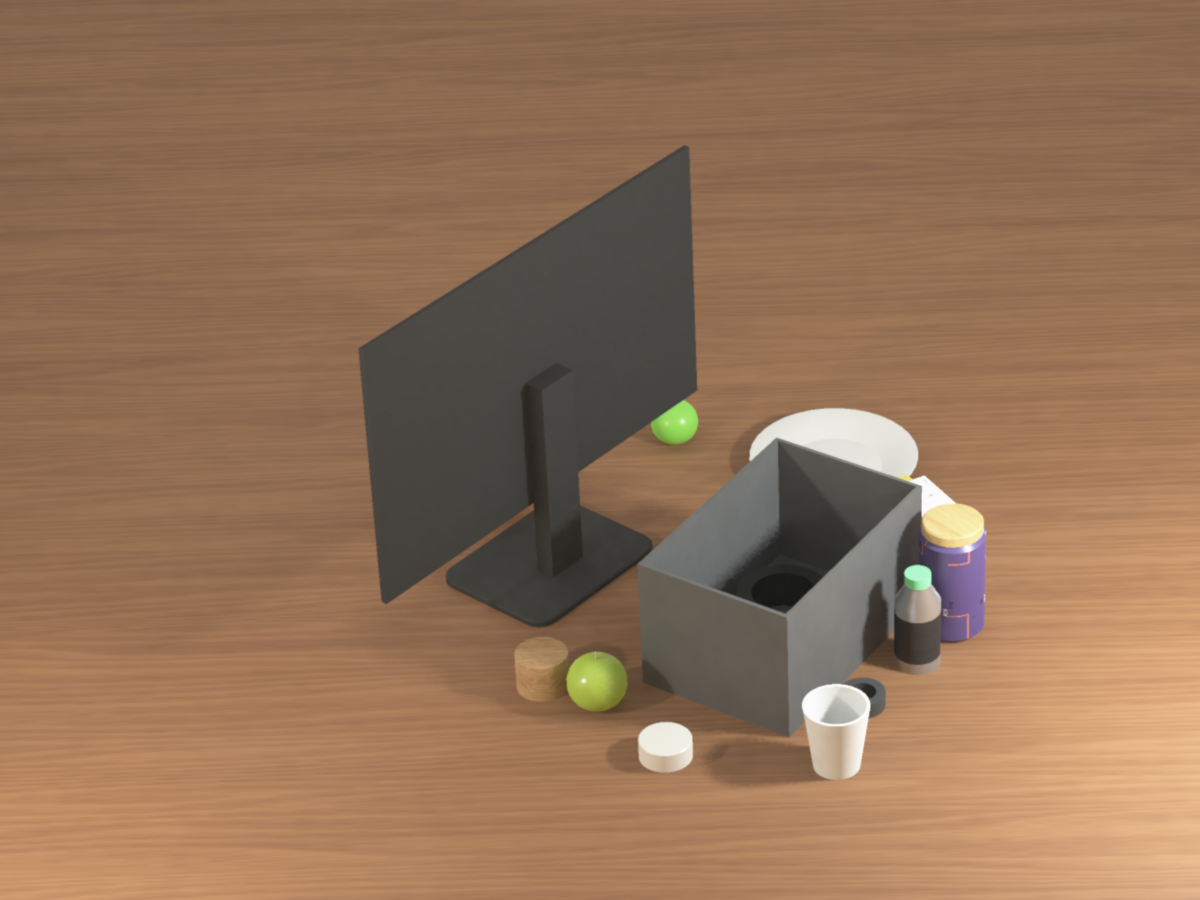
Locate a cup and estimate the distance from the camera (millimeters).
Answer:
(836, 729), 4239 millimeters

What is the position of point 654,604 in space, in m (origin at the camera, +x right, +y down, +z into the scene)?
(0.062, 0.177, 4.378)

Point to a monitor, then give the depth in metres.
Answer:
[532,402], 4.489 metres

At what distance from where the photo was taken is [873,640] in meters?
4.476

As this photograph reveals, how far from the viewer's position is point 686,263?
465.3cm

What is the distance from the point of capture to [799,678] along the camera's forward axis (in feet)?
14.227

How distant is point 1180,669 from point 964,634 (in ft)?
0.831

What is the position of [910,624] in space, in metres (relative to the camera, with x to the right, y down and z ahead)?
(0.357, 0.201, 4.406)

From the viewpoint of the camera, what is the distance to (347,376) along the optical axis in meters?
5.027

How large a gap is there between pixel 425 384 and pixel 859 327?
920 mm

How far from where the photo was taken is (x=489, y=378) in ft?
14.518

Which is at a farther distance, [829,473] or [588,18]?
[588,18]

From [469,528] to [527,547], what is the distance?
18.9cm

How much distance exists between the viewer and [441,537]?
4.460 metres

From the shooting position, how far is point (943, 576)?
4.437 meters

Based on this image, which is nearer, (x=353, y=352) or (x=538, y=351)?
(x=538, y=351)

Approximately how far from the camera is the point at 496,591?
4600 millimetres

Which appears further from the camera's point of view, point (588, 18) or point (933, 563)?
point (588, 18)

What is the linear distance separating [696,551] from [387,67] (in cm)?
150.6
